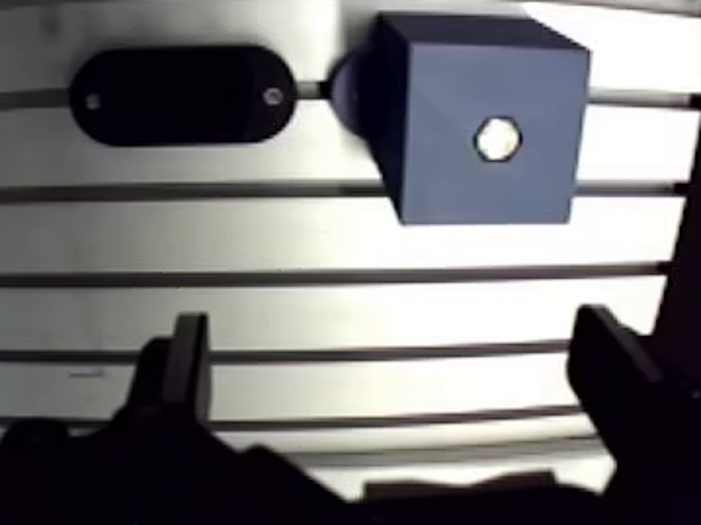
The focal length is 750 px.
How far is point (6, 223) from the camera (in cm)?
37.3
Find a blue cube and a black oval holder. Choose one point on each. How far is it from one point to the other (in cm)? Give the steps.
Blue cube: at (477, 121), depth ≈ 27.6 cm
Black oval holder: at (178, 94), depth ≈ 33.2 cm
Difference in the image plane ≈ 12.1 cm
Depth difference = 33.2 - 27.6 = 5.6 cm
Distance = √(difference in the image plane² + depth difference²) = √(12.1² + 5.6²) = 13.3 cm
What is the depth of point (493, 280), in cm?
39.3
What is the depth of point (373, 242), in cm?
38.0
